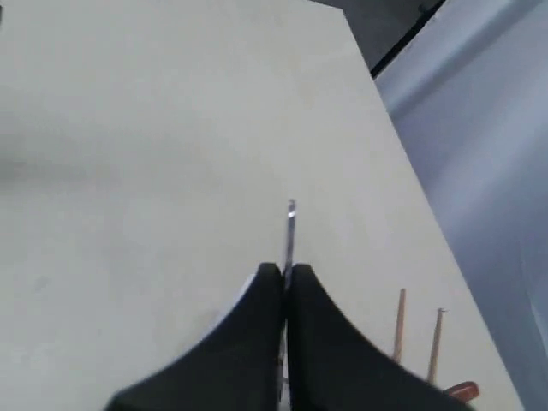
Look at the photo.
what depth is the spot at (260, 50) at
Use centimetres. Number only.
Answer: 67.0
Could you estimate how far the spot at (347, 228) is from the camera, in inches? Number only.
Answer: 22.6
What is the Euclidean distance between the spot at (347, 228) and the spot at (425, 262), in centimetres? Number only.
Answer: 13.8
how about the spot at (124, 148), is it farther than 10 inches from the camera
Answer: Yep.
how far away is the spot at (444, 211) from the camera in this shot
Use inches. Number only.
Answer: 34.0
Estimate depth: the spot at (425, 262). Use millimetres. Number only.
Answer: 615
